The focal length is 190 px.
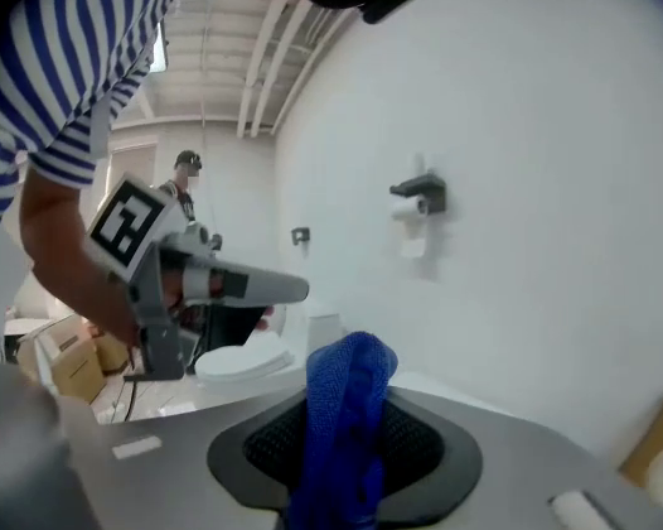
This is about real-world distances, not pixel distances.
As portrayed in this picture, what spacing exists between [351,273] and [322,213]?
0.533 m

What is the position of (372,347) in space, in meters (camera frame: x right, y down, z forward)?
(0.020, 0.042, 0.089)

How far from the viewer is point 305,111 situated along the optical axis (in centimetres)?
153.8

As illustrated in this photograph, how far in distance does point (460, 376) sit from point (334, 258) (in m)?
0.974

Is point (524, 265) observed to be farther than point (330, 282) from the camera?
No

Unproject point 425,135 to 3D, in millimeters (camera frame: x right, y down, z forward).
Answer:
(338, -494, 605)

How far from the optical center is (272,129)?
7.631 feet

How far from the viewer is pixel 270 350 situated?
2.878ft

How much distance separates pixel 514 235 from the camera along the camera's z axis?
38.9 cm

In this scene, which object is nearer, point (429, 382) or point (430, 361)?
point (429, 382)

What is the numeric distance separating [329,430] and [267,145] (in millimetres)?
3190

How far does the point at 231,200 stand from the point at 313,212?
1.536 m

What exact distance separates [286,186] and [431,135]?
180.5 cm

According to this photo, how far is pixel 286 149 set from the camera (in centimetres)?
205.2

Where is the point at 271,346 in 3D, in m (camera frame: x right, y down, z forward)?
(-0.316, 0.414, 0.915)

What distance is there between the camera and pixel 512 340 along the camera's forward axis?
38.7 cm

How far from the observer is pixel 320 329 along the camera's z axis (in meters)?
0.887

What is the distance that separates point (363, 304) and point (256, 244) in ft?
6.618

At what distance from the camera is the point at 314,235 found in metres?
1.532

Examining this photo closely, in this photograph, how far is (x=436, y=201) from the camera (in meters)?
0.573

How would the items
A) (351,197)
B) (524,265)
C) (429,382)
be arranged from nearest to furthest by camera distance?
(524,265)
(429,382)
(351,197)

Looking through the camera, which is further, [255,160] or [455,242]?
[255,160]

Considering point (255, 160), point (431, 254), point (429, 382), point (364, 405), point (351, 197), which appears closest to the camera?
point (364, 405)
